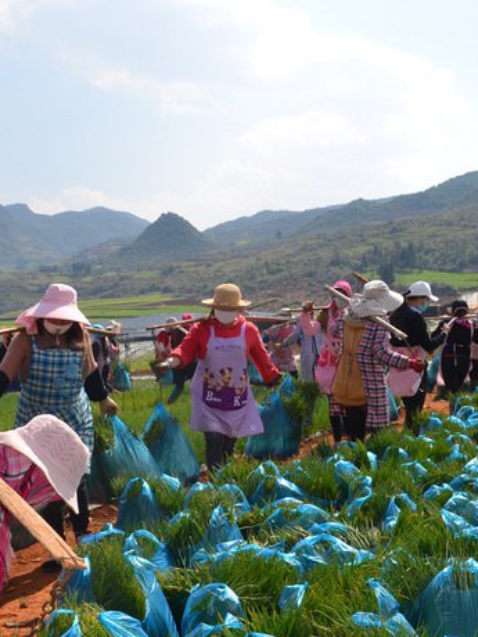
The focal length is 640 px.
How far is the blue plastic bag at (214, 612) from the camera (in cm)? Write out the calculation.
Opposite edges: (181, 622), (241, 601)
Real span: about 21.0 cm
Span in pixels = sqrt((241 - 181)^2 + (622 - 601)^2) = 64 px
Depth = focal length * real span / span in pixels = 640 * 21.0 / 64 = 210.0 cm
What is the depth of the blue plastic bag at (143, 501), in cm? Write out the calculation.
Opposite edges: (135, 477), (135, 529)
Real span: about 29.5 cm
Span in pixels = 529 - 477 = 52 px
Depth = focal length * real span / span in pixels = 640 * 29.5 / 52 = 363.1 cm
